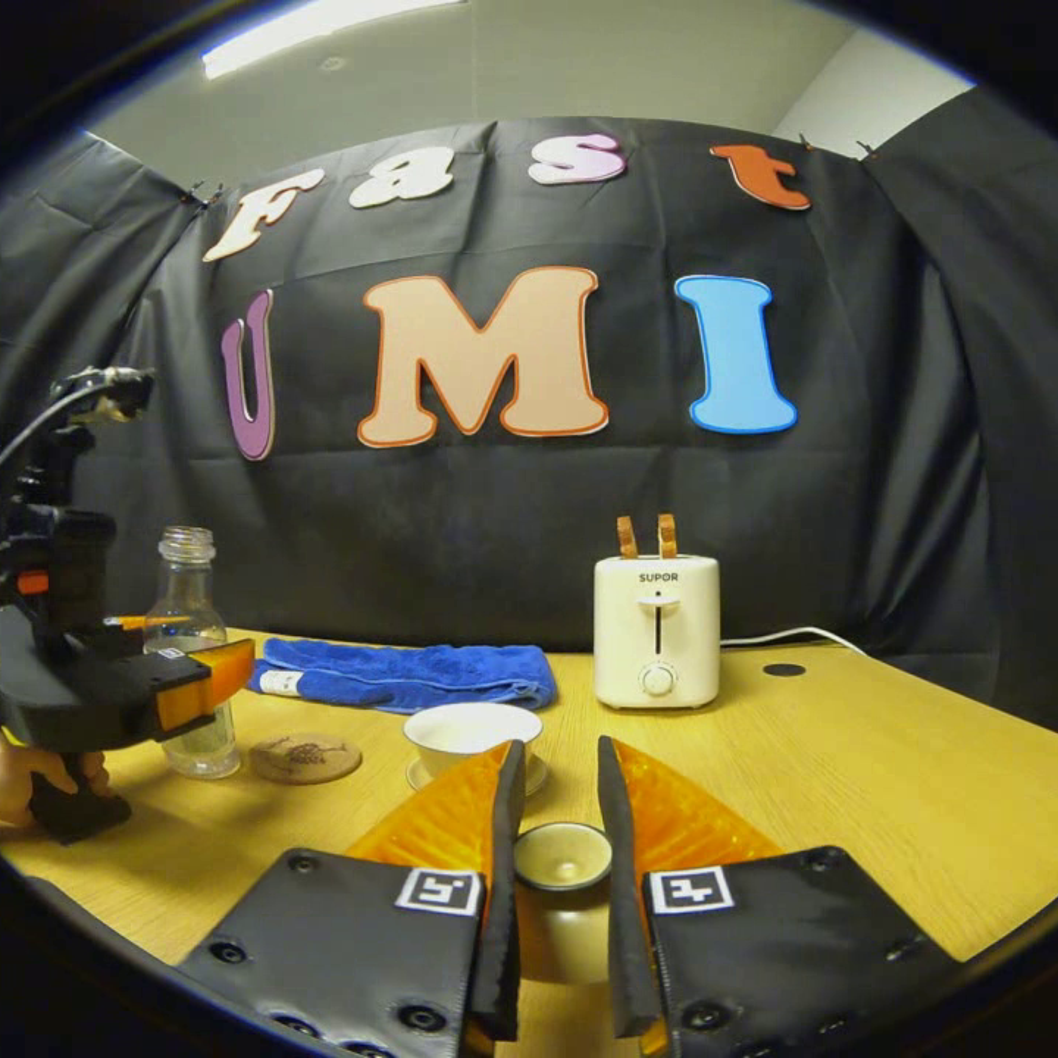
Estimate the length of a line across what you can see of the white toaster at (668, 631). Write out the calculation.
Real size ~ 12.6 cm
Edge pixels: (594, 631), (719, 631)
Size in pixels = 719 - 594 = 125 px
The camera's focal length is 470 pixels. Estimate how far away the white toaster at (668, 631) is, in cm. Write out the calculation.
Distance from the camera = focal length * real size / size in pixels = 470 * 12.6 / 125 = 47.4 cm
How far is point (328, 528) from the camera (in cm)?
71.3
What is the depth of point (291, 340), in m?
0.67
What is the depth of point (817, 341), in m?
0.63
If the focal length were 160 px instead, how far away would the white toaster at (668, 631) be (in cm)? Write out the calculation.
Distance from the camera = focal length * real size / size in pixels = 160 * 12.6 / 125 = 16.1 cm
